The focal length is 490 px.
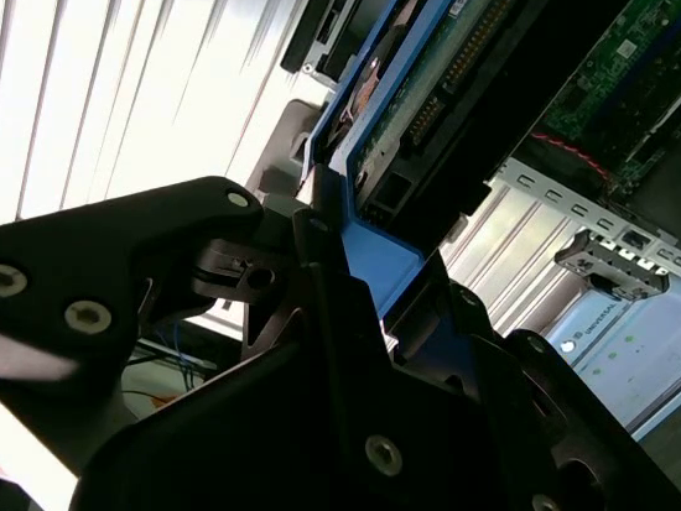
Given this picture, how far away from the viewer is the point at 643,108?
39.4 centimetres

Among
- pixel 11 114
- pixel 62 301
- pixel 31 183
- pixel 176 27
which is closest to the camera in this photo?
pixel 62 301

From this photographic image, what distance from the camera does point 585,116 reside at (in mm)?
440

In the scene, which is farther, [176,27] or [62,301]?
[176,27]

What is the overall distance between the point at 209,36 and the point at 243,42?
0.029 m

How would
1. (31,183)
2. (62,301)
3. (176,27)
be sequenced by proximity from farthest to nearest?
1. (31,183)
2. (176,27)
3. (62,301)

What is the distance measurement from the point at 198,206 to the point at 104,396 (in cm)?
4.3

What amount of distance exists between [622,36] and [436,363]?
1.375 ft

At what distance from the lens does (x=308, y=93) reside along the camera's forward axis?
1.455 feet

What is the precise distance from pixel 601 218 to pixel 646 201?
0.187m

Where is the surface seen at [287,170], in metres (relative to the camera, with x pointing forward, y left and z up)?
(0.475, 0.051, 0.083)

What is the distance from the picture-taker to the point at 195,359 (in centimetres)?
144.6

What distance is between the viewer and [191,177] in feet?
1.593

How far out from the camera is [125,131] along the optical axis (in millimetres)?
460

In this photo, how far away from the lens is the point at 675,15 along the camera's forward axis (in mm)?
395

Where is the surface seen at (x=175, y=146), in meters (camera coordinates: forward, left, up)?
(0.468, 0.160, 0.105)

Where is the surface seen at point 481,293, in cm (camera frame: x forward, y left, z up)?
(56.6, -16.1, -4.4)

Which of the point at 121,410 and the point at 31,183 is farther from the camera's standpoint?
the point at 31,183

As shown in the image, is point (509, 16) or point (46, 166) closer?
point (509, 16)

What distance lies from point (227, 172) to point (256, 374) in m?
0.431

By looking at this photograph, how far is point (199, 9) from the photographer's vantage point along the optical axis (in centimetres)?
40.4

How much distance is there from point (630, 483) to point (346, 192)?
0.093m

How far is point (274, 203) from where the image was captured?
124 millimetres
